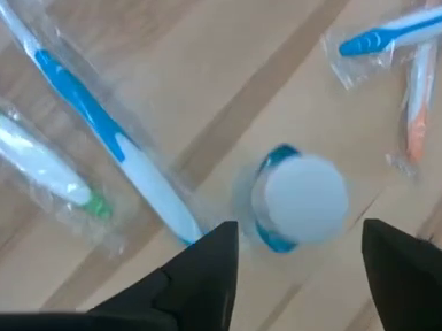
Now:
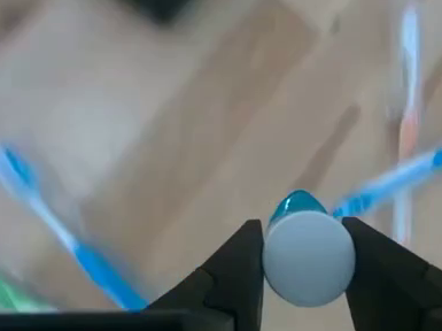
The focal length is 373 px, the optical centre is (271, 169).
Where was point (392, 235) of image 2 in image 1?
[409, 93]
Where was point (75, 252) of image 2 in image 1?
[35, 54]
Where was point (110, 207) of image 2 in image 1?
[82, 13]
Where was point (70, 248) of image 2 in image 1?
[30, 51]
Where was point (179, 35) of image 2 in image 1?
out of view
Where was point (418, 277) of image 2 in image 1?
on the gripper
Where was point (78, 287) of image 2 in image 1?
[38, 98]
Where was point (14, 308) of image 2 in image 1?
out of view
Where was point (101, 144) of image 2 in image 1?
out of view
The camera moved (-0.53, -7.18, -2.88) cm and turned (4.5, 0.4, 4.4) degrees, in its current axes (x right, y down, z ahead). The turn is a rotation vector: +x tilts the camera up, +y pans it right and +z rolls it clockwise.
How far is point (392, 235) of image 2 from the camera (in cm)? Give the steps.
In image 1: (409, 93)
Lens distortion: small
Corrected for the turn = (409, 93) rotated by (-4.5, -0.4, -4.4) degrees = (399, 113)
Shift in y = 113 − 235 = -122 px
Pixels from centre = 113 − 169 = -56 px
Depth = (focal length × move down − pixels from centre × move ahead) / shift = (373 × (-7.18) − (-56) × (-2.88)) / (-122) = (-2678.14 − 161.28) / (-122) = -2839.42 / (-122) = 23.3 cm
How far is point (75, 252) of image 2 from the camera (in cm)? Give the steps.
In image 1: (35, 54)
Lens distortion: small
Corrected for the turn = (35, 54) rotated by (-4.5, -0.4, -4.4) degrees = (29, 103)
Shift in y = 103 − 252 = -149 px
Pixels from centre = 103 − 169 = -66 px
Depth = (focal length × move down − pixels from centre × move ahead) / shift = (373 × (-7.18) − (-66) × (-2.88)) / (-149) = (-2678.14 − 190.08) / (-149) = -2868.22 / (-149) = 19.2 cm
